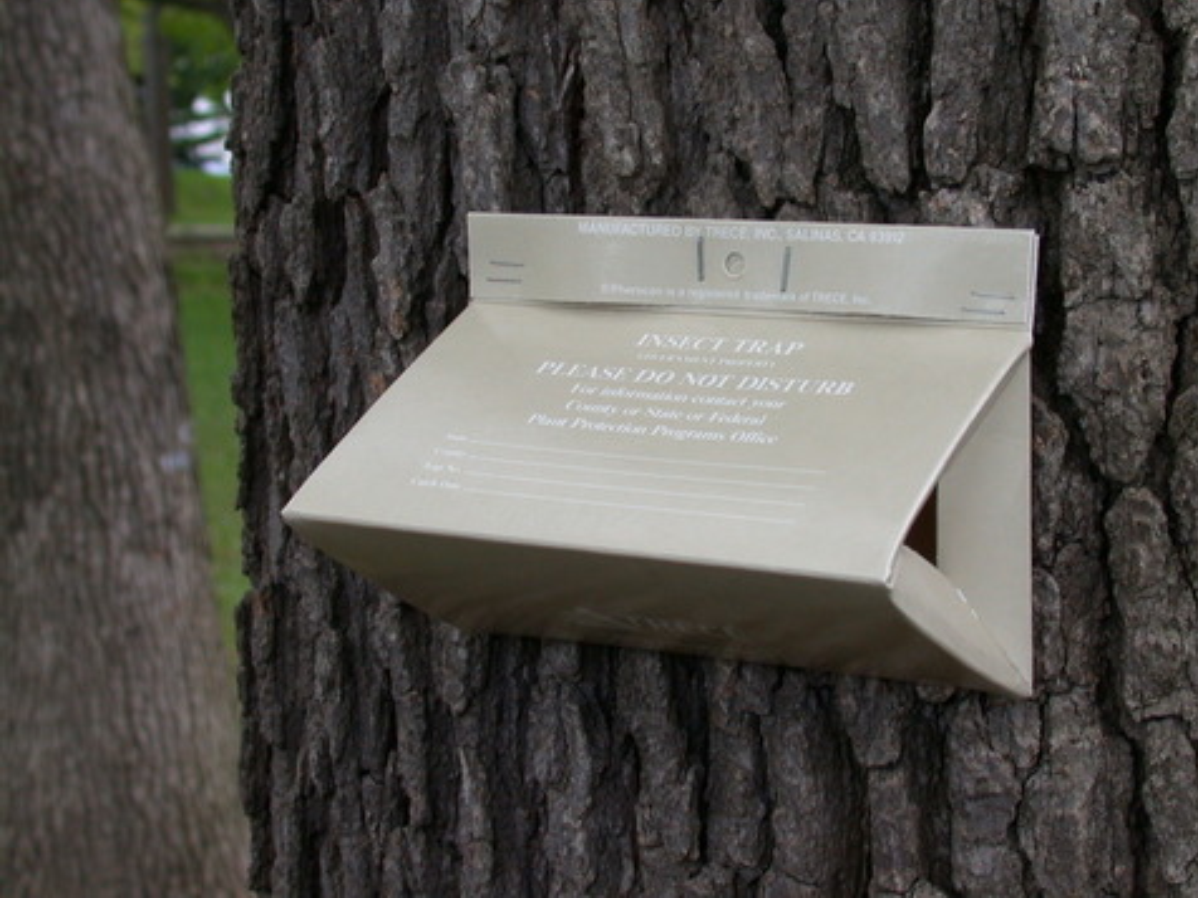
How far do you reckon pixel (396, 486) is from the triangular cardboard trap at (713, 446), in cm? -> roughly 9.4 centimetres
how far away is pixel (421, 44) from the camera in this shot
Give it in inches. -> It's 33.4 inches away.
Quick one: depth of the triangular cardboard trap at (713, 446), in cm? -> The depth is 74.2 centimetres.
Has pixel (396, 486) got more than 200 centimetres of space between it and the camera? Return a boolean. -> False
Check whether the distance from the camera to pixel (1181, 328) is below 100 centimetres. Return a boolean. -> True
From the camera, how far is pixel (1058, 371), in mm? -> Depth: 771 millimetres.
